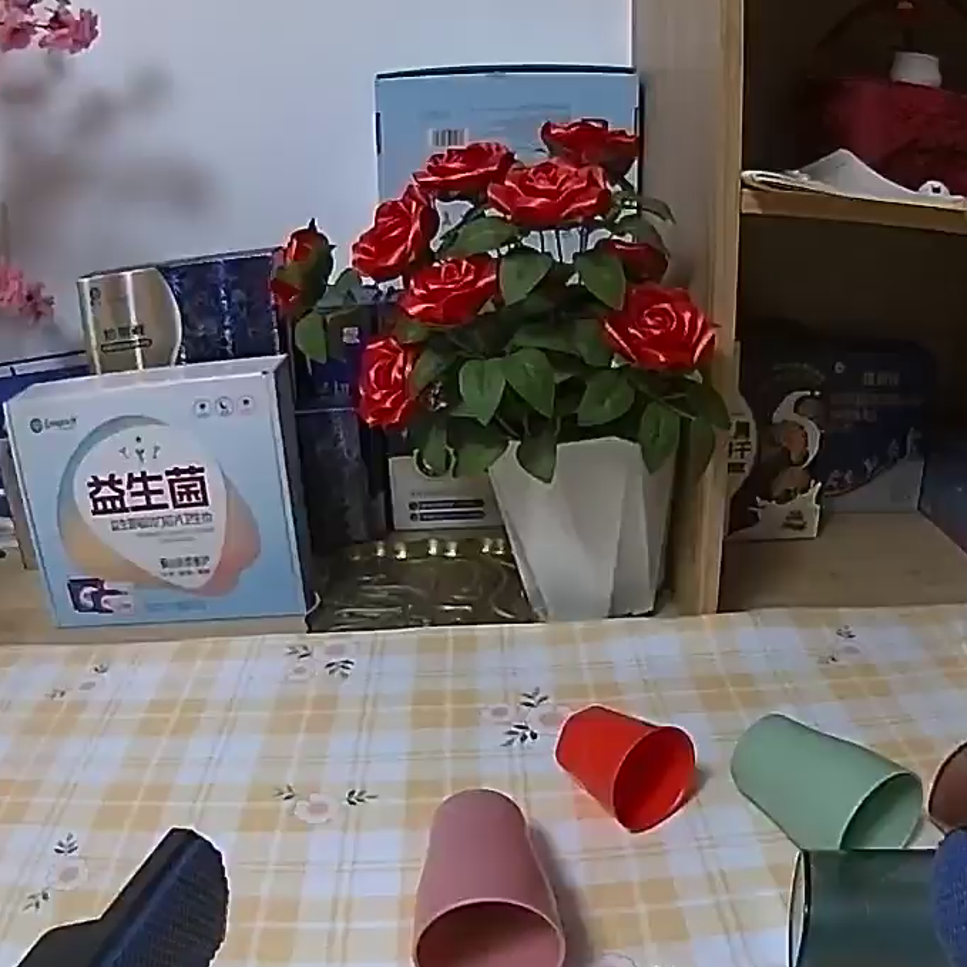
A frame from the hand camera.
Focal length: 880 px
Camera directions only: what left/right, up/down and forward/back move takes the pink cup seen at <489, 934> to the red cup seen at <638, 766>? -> right 84 mm, then up 66 mm, then forward 116 mm
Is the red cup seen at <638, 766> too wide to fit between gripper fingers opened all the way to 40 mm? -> yes
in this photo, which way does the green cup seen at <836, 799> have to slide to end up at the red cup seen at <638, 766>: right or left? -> left
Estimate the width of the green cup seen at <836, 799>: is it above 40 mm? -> yes
